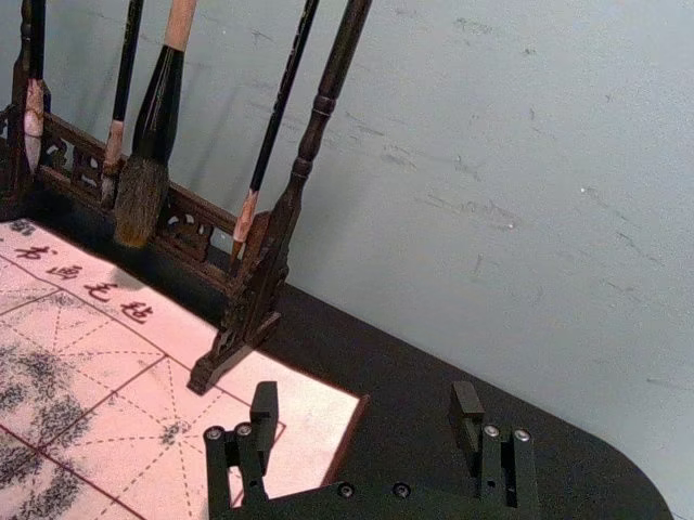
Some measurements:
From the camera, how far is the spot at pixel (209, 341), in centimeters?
33.5 centimeters
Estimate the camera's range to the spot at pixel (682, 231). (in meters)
0.339 meters
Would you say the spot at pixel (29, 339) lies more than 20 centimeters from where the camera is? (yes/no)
yes
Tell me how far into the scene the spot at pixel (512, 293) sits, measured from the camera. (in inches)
15.4 inches
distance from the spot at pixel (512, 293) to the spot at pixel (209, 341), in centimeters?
26.9 centimeters
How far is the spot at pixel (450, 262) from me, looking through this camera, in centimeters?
40.0 centimeters
